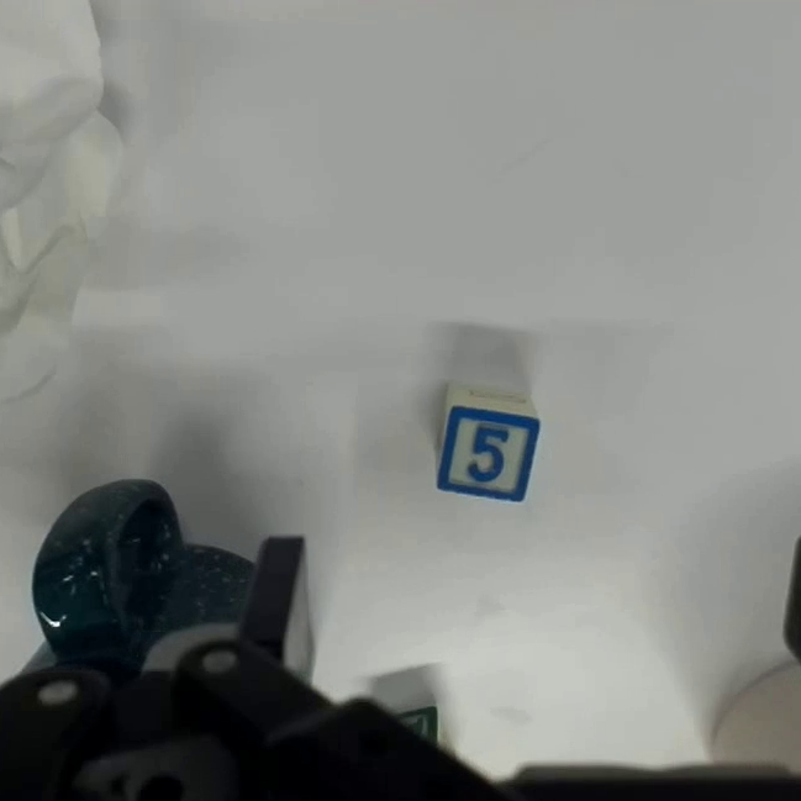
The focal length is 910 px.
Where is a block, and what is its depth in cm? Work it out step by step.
Position in the image: (490, 417)
Edges: (479, 496), (496, 390)
Size in the image = √((496 - 479)² + (496 - 390)²) = 107 px
True size ≈ 3.8 cm
Distance from the camera = focal length × true size / size in the image = 910 × 3.8 / 107 = 32.3 cm
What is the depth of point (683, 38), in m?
0.28
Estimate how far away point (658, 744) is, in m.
0.37
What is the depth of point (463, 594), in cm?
34.7
